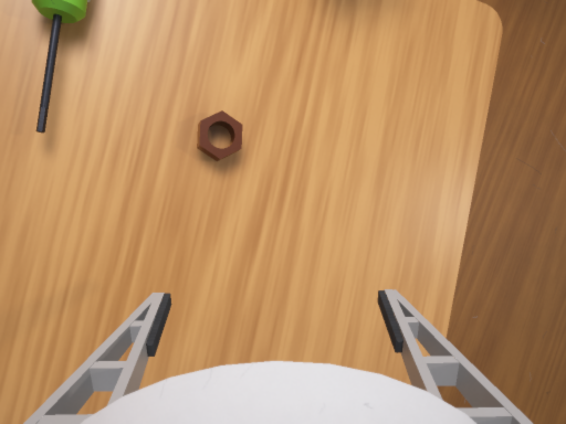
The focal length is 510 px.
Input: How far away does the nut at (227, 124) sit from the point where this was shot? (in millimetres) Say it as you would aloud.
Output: two hundred thirty-three millimetres
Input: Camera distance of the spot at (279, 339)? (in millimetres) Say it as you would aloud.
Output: two hundred forty-seven millimetres
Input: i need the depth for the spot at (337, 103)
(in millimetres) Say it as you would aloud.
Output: two hundred fifty-seven millimetres
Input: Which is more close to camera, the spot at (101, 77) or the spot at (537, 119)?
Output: the spot at (101, 77)
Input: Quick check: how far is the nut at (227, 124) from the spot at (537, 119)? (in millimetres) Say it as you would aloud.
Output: one hundred eighty-three millimetres
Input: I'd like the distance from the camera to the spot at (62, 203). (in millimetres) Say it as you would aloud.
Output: two hundred twenty millimetres
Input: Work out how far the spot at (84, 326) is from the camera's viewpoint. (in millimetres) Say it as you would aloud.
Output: two hundred twenty-two millimetres
